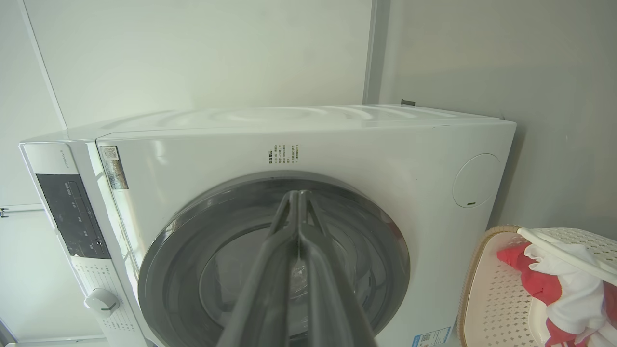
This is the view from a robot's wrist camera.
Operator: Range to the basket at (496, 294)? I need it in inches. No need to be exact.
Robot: 17 inches.
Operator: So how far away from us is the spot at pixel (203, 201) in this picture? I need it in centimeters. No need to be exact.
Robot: 37 centimeters.
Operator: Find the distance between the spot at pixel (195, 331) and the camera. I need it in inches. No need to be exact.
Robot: 19 inches.
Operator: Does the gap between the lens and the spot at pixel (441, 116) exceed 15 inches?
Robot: Yes.
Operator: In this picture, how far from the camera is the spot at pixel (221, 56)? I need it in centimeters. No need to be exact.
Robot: 84 centimeters.
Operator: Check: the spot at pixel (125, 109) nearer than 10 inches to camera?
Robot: No.
